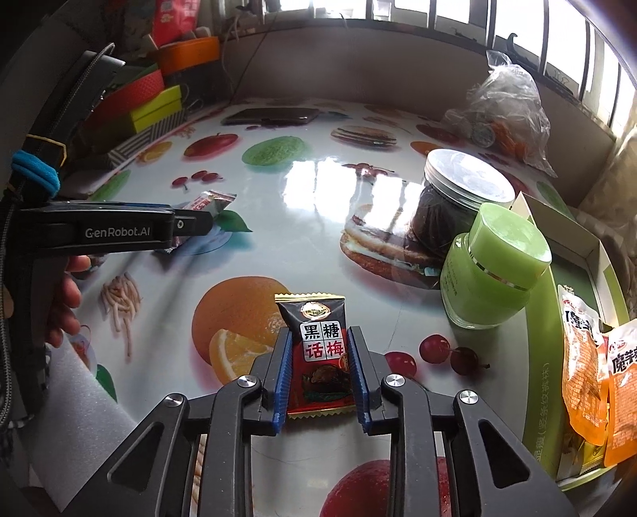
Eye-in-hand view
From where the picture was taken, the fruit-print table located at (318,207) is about 7.9 in away.
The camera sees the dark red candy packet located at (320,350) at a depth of 4.3 in.
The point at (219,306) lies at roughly 5.6 in from the camera.
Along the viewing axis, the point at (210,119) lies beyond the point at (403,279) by 9.6 in.
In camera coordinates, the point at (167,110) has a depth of 14.8 in.
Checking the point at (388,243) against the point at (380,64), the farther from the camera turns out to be the point at (380,64).
